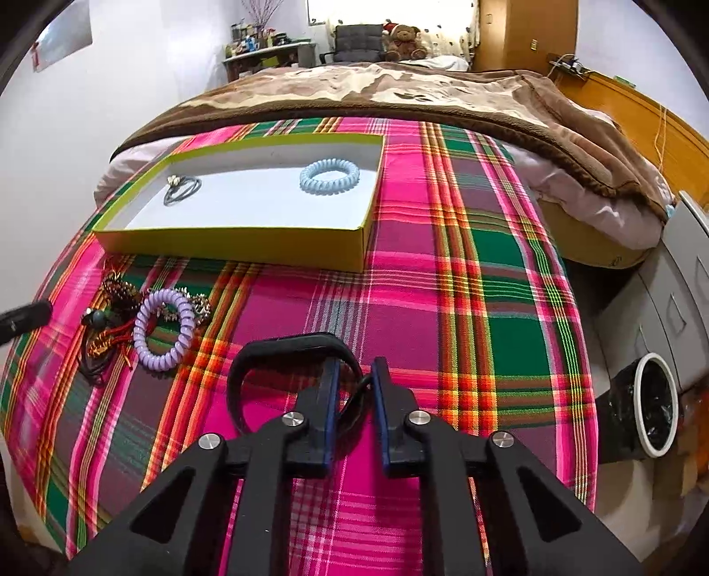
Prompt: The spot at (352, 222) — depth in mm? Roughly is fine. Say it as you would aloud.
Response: One hundred ninety-two millimetres.

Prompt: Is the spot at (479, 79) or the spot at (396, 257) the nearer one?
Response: The spot at (396, 257).

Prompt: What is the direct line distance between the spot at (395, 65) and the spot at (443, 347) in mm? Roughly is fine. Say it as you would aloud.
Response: One thousand eight hundred twenty-four millimetres.

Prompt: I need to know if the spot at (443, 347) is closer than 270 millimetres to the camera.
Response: Yes.

